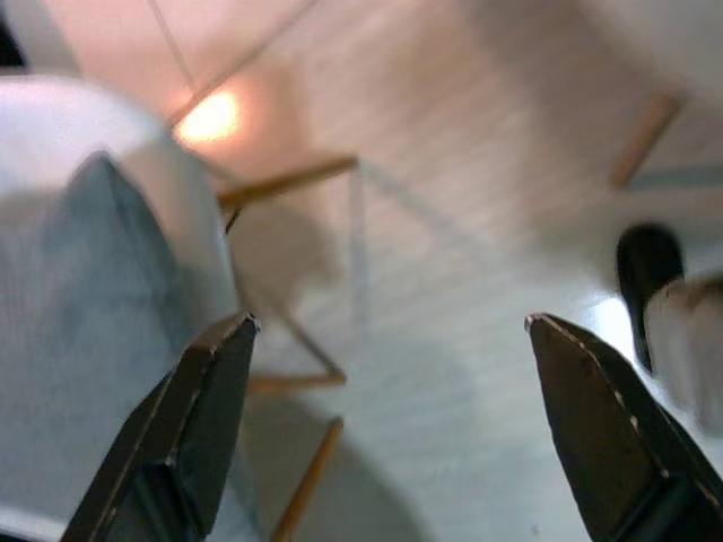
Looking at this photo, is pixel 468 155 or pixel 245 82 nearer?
pixel 468 155

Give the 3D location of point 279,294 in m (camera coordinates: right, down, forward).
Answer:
(-0.158, 0.045, 0.847)

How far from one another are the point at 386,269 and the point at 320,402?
0.29 m

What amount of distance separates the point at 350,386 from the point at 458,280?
0.920 feet

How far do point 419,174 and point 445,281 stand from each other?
0.17 metres

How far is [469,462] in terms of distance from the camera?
73.7 centimetres

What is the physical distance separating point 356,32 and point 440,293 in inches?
16.08

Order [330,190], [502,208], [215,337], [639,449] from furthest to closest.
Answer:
[330,190] → [502,208] → [215,337] → [639,449]

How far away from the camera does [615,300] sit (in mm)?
597

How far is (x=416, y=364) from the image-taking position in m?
0.74

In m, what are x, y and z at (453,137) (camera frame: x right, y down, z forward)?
(0.125, -0.188, 0.651)

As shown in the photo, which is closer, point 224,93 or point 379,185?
point 379,185

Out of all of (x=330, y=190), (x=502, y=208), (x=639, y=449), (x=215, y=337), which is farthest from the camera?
(x=330, y=190)

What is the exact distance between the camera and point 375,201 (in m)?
0.72

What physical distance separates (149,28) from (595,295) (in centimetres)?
86.1

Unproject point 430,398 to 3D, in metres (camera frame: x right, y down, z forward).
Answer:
(0.106, 0.207, 0.743)

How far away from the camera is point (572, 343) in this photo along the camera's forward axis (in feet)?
0.30

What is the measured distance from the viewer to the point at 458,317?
695 mm

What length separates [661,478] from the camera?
6.5cm

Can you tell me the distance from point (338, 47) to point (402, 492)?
742mm

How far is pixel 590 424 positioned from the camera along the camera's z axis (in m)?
0.08

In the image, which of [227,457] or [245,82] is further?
[245,82]

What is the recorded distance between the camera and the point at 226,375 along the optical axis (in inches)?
3.54
